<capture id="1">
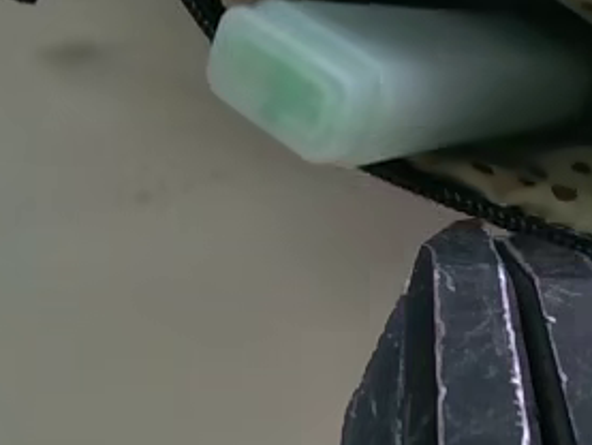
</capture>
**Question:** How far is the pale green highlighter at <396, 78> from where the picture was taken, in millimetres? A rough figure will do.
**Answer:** roughly 122 mm

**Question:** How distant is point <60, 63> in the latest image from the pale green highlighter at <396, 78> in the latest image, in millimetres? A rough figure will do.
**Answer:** roughly 90 mm

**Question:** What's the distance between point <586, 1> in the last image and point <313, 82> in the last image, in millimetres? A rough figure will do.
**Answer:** roughly 42 mm

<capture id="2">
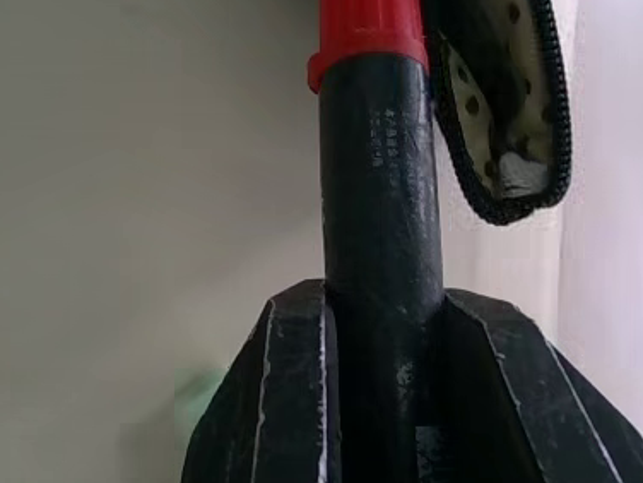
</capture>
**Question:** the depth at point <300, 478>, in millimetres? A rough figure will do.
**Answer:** roughly 58 mm

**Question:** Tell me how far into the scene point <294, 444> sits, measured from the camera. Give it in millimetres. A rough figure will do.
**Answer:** roughly 61 mm

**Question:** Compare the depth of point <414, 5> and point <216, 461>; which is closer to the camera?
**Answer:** point <216, 461>

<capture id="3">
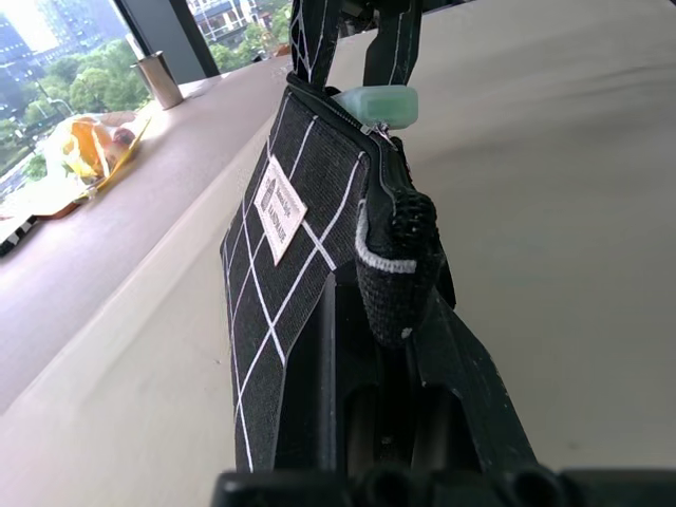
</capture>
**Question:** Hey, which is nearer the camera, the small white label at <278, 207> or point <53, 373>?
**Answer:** the small white label at <278, 207>

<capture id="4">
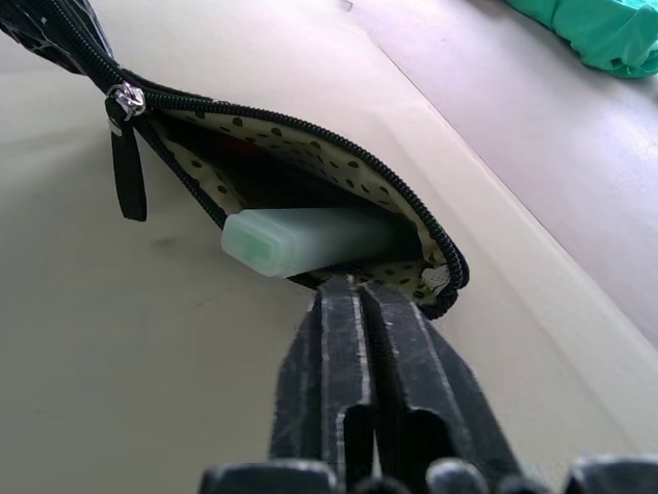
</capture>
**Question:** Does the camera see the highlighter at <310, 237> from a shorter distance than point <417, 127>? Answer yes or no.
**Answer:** yes

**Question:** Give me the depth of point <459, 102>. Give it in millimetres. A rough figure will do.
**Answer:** roughly 326 mm

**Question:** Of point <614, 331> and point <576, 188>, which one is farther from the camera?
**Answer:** point <576, 188>

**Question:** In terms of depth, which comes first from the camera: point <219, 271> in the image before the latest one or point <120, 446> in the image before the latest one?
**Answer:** point <120, 446> in the image before the latest one

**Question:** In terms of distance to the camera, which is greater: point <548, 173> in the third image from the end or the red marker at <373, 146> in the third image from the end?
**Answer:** point <548, 173> in the third image from the end

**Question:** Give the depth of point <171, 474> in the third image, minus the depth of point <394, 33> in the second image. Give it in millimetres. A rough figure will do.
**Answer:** 43 mm

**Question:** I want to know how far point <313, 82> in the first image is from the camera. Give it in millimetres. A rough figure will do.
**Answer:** roughly 119 mm

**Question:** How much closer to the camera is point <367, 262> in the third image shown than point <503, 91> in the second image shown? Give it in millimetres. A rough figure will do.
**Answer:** 70 mm

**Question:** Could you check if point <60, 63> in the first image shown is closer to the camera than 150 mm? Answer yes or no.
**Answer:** no

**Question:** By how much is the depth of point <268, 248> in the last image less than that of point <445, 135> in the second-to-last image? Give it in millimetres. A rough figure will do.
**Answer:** 136 mm

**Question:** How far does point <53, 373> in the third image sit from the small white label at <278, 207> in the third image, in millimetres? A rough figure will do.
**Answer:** roughly 152 mm

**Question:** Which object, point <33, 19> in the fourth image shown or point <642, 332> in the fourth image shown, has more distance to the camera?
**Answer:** point <642, 332> in the fourth image shown

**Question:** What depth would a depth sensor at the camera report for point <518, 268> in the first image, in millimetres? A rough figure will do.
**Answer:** roughly 81 mm

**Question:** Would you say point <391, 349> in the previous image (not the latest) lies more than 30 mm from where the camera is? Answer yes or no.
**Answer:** yes

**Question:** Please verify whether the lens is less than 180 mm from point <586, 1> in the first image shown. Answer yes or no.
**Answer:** yes

